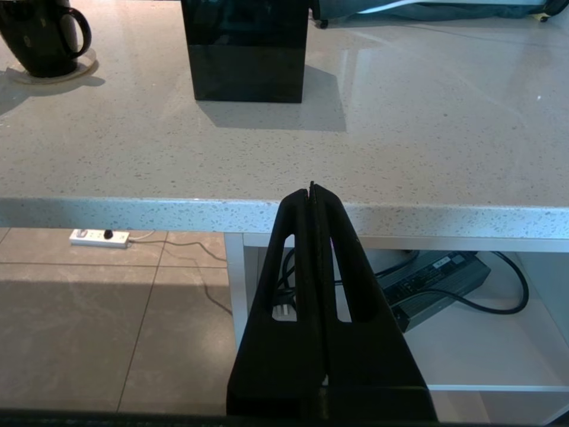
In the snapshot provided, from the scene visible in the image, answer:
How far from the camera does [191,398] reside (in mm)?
914

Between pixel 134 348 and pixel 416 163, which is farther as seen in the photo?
pixel 134 348

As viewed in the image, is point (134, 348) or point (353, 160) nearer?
point (353, 160)

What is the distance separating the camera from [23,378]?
0.93 meters

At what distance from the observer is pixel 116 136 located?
0.38 m

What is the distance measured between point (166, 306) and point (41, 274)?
16.26 inches

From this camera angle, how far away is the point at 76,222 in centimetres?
34.6

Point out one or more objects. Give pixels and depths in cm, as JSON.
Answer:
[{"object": "cup", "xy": [39, 35], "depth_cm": 44.4}]

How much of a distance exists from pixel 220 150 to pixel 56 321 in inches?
36.88

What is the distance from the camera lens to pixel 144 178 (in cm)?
34.3

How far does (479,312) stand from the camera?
0.72 metres

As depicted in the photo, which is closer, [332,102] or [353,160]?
[353,160]

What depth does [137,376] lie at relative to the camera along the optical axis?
3.086ft

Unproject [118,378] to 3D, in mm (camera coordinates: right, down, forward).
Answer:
(-413, 411, 936)

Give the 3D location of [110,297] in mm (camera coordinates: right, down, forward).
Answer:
(-500, 241, 1082)

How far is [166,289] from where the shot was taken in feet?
3.63

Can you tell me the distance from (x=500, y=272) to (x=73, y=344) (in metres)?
1.04

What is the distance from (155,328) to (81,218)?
0.76m
